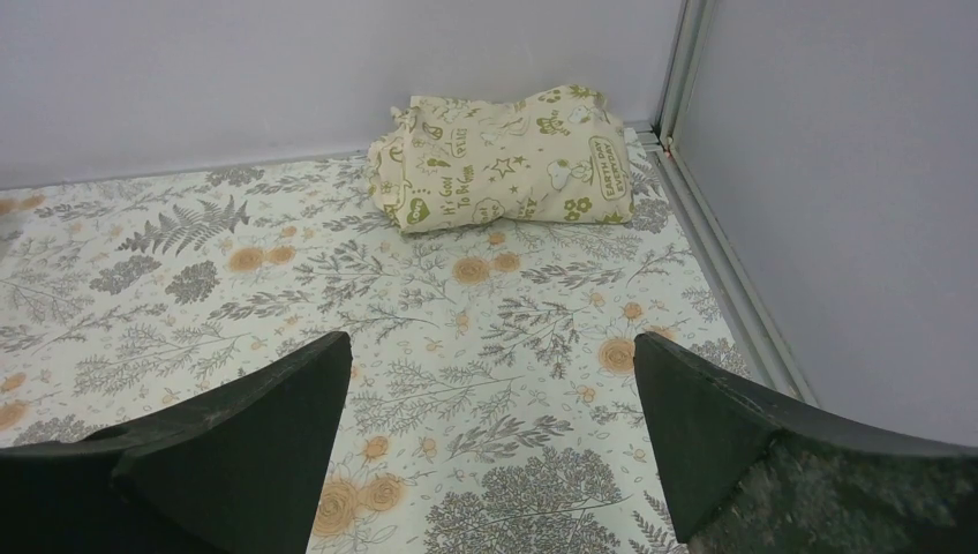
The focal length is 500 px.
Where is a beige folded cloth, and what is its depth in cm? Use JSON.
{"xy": [508, 156], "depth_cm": 55.0}
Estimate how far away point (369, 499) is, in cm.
39.8
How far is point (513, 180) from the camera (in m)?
0.536
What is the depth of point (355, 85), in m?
0.650
